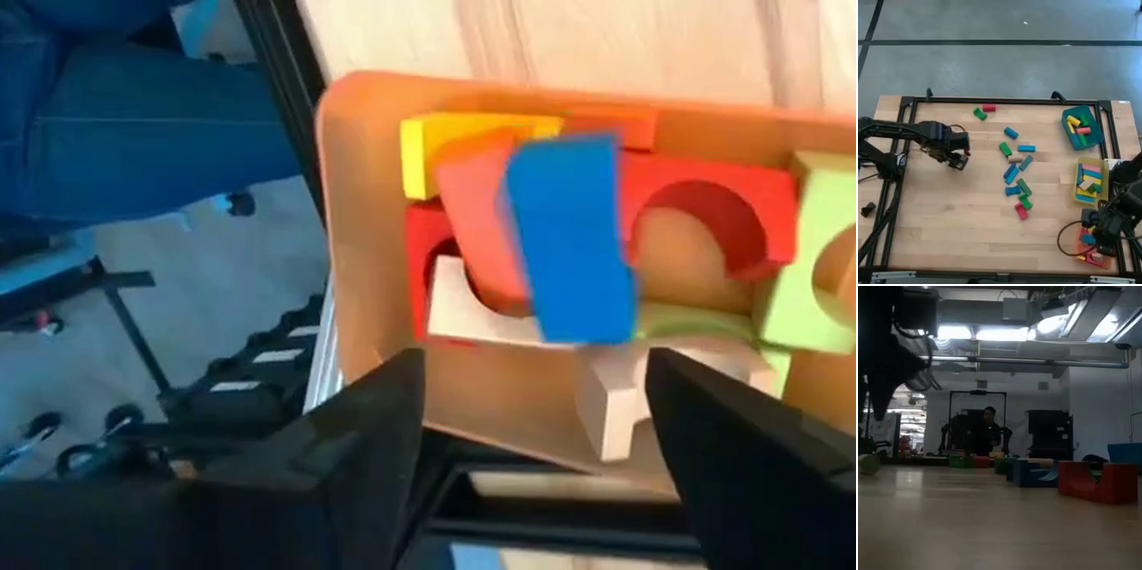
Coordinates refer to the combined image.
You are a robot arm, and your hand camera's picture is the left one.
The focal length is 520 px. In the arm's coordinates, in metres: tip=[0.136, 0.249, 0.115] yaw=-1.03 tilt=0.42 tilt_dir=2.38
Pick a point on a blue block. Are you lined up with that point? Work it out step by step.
Blue block: at (570, 237)
Spot straight below the gripper: (605, 262)
Error right in the picture ≈ -0.012 m
Error up in the picture ≈ 0.007 m
Picture right, in the arm's axes = (cos(yaw), sin(yaw)) = (cos(-1.03), sin(-1.03)) = (0.515, -0.857)
Picture up, in the arm's axes = (-sin(yaw), cos(yaw)) = (0.857, 0.515)
Move = error right × picture right + error up × picture up = -0.012 × (0.515, -0.857) + 0.007 × (0.857, 0.515) = (0.000, 0.014) m
Goal = tip + move = (0.136, 0.249) + (0.000, 0.014) = (0.136, 0.263) m
Length of the move = √(0.000² + 0.014²) = 0.014 m
Lined up (within 0.02 m)? 0.014 < 0.02, so yes
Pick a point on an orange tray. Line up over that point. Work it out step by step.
Orange tray: at (348, 285)
Spot straight below the gripper: (605, 262)
Error right in the picture ≈ -0.093 m
Error up in the picture ≈ -0.023 m
Picture right, in the arm's axes = (cos(yaw), sin(yaw)) = (cos(-1.03), sin(-1.03)) = (0.515, -0.857)
Picture up, in the arm's axes = (-sin(yaw), cos(yaw)) = (0.857, 0.515)
Move = error right × picture right + error up × picture up = -0.093 × (0.515, -0.857) + (-0.023) × (0.857, 0.515) = (-0.068, 0.068) m
Goal = tip + move = (0.136, 0.249) + (-0.068, 0.068) = (0.068, 0.317) m
Length of the move = √((-0.068)² + 0.068²) = 0.096 m
Lined up already (within 0.02 m)? 0.096 ≥ 0.02, so no
